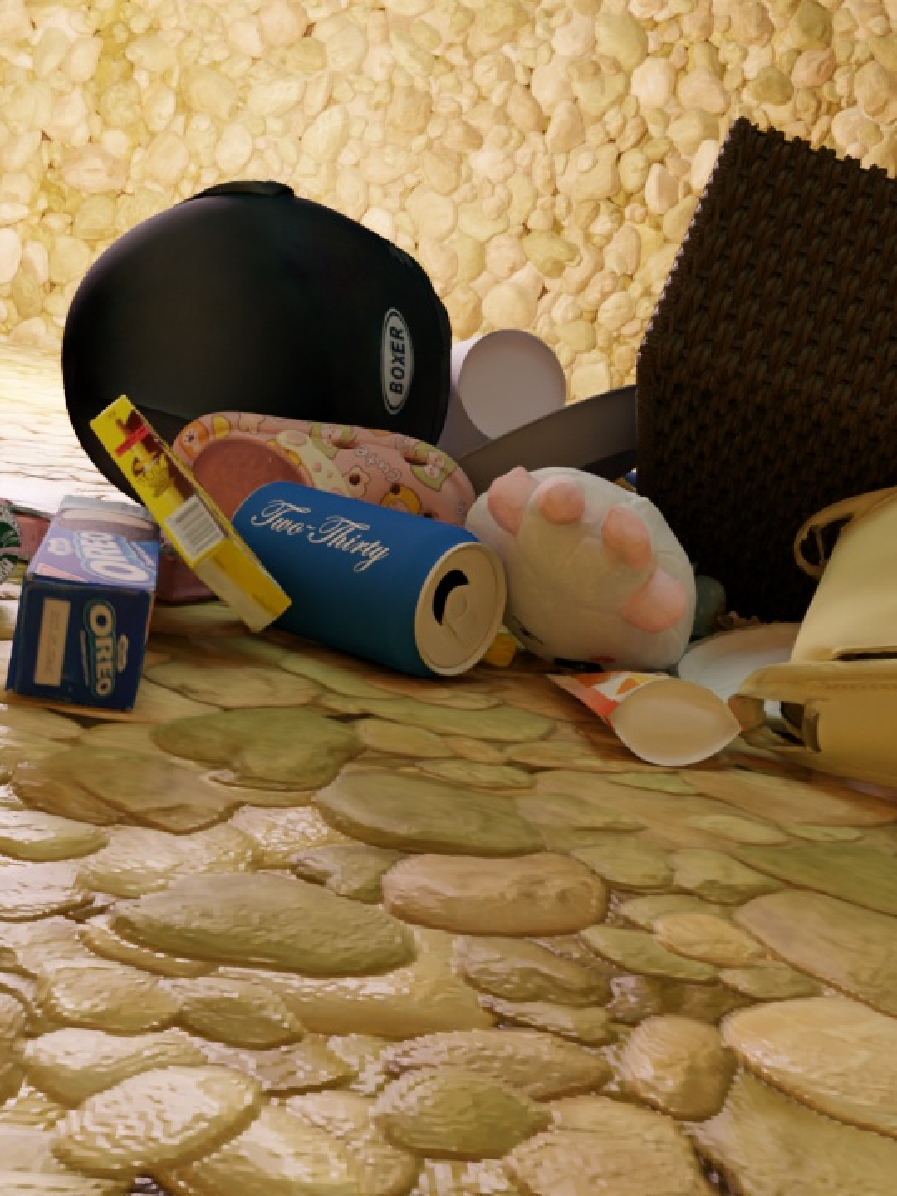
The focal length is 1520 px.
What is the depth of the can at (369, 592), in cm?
80.1
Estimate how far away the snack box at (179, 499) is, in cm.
78.2
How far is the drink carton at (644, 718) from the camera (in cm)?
73.6
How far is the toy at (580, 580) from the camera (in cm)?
79.1
